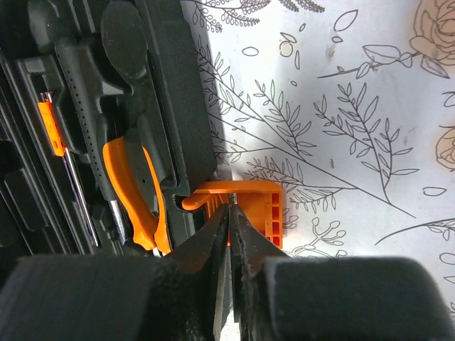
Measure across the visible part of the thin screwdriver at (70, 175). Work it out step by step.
Actual size ≈ 9.3 cm
Edge pixels: (42, 93), (94, 245)
Apparent size = sqrt((94 - 42)^2 + (245 - 93)^2) = 161 px
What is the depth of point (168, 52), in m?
0.112
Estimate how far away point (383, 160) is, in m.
0.109
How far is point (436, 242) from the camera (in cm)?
11.0
